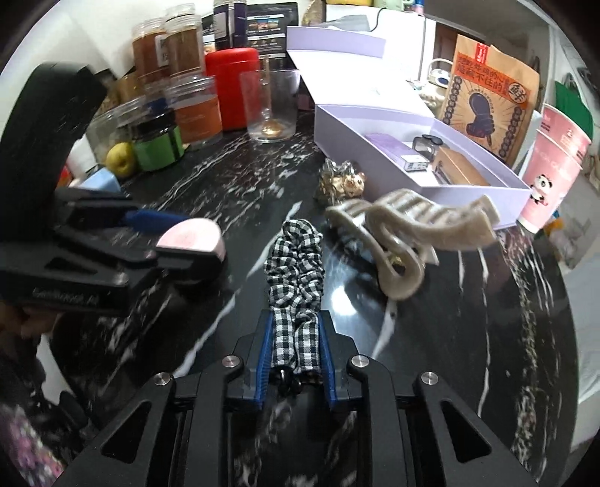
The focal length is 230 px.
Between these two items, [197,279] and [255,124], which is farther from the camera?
[255,124]

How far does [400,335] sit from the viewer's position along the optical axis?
0.124 meters

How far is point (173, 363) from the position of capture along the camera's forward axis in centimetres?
11.1

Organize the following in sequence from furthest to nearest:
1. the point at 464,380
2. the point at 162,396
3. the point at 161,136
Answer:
the point at 161,136, the point at 464,380, the point at 162,396

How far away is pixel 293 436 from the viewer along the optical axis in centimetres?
8.9

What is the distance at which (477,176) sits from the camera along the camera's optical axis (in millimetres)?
187

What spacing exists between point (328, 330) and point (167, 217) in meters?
0.139

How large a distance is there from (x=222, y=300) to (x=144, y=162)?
0.246 meters

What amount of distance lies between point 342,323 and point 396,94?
0.386m

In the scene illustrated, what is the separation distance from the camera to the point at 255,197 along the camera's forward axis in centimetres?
21.2

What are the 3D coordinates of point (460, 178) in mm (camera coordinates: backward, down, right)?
(-189, -82, 175)

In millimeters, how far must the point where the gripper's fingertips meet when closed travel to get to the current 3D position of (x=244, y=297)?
37

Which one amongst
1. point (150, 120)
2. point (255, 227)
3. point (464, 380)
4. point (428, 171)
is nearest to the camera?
point (464, 380)

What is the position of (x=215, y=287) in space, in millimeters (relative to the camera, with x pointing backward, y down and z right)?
(-147, 21, -53)

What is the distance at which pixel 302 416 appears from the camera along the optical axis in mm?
96

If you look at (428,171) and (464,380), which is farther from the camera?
(428,171)

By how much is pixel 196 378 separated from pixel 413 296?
0.138 meters

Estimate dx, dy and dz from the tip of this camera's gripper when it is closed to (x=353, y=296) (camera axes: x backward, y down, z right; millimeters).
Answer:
(-13, -10, 36)

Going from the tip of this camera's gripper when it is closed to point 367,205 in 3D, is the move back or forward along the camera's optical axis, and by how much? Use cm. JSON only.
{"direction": "forward", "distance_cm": 3.5}

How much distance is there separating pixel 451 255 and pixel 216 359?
0.635 ft

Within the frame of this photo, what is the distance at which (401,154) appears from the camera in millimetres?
250

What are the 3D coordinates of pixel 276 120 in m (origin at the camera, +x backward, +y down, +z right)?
(-0.277, -0.185, -0.026)

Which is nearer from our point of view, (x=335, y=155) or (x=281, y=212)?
(x=281, y=212)

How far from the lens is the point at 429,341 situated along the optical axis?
0.119 m

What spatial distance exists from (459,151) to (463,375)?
327 mm

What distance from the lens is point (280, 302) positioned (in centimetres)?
11.5

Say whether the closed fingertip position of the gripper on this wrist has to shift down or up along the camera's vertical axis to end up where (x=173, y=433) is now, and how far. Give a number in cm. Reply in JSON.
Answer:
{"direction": "down", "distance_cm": 1.9}
